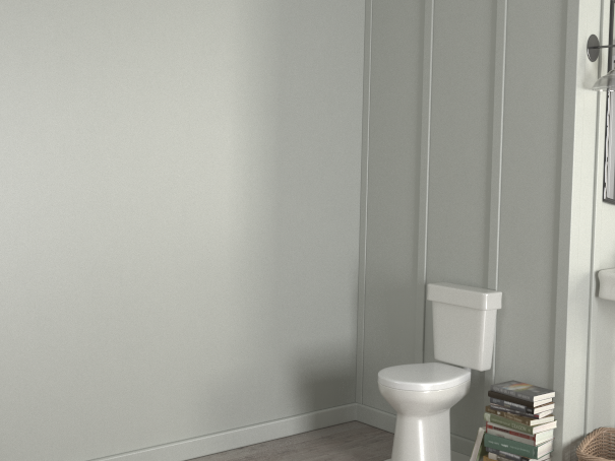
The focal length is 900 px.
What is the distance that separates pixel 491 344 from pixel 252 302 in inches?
42.1

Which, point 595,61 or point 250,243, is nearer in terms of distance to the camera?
point 595,61

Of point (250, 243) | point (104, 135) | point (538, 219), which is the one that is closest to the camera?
point (104, 135)

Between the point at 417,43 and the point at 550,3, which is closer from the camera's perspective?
the point at 550,3

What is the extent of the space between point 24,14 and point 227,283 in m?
1.47

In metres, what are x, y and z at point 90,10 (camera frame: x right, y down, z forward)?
(-0.86, -0.87, 3.48)

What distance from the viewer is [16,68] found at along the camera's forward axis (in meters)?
3.29

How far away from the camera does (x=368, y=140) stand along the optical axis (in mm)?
4511

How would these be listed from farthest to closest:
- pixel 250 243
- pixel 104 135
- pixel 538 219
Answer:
pixel 250 243
pixel 538 219
pixel 104 135

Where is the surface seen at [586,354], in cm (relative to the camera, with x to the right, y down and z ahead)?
(115, 51, 385)

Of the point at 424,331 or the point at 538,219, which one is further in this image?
the point at 424,331

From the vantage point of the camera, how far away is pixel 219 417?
4.07 metres

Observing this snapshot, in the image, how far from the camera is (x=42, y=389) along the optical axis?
3474 millimetres

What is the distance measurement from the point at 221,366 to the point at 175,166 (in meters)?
0.94

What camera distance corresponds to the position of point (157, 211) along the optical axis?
12.3 feet

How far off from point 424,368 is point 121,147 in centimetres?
161

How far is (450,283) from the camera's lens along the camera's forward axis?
413 centimetres

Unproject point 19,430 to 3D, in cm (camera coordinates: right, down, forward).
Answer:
(-111, 77, 343)

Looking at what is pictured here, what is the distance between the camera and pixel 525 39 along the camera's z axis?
382cm

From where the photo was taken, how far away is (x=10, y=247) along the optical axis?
3336mm

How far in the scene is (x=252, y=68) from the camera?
4.04m

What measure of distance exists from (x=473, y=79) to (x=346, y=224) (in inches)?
38.2

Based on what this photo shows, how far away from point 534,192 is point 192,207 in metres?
1.44
